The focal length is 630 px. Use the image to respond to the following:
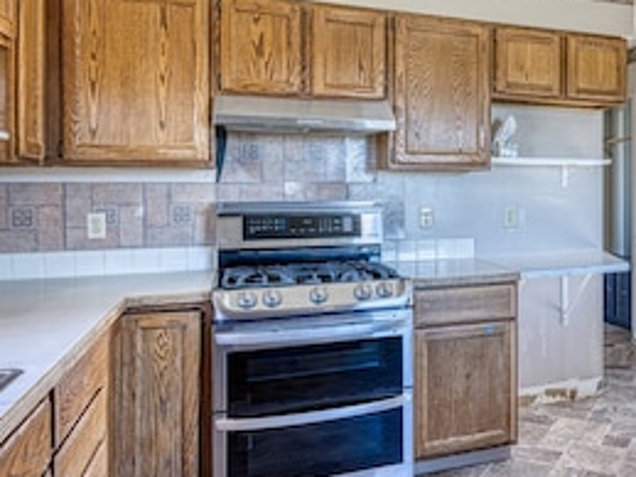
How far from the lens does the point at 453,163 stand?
3.06 meters

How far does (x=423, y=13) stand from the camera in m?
3.04

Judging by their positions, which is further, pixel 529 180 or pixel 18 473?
pixel 529 180

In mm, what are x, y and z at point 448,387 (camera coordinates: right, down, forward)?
(594, 653, 2784)

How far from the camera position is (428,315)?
2.73 metres

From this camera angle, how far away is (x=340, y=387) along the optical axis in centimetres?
259

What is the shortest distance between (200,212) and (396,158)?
3.09ft

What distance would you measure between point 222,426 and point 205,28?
1.63 metres

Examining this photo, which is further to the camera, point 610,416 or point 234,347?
point 610,416

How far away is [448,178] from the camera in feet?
11.0

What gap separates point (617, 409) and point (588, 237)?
100 cm

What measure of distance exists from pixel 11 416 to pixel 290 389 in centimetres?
129

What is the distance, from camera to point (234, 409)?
2.55 m

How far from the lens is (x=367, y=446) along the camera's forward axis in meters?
2.63

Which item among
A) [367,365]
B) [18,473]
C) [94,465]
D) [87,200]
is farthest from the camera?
[87,200]

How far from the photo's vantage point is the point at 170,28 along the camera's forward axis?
9.41 ft

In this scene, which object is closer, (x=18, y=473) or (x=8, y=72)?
(x=18, y=473)

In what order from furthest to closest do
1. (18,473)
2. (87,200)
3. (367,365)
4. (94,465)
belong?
(87,200) → (367,365) → (94,465) → (18,473)

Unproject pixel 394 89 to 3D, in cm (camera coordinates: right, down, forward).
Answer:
(38, -71, 298)

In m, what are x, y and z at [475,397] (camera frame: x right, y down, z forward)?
(0.72, 0.71, 2.81)

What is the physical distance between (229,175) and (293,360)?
1.03 metres

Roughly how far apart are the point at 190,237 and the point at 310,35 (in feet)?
3.56

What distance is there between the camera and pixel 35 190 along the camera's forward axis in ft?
10.2
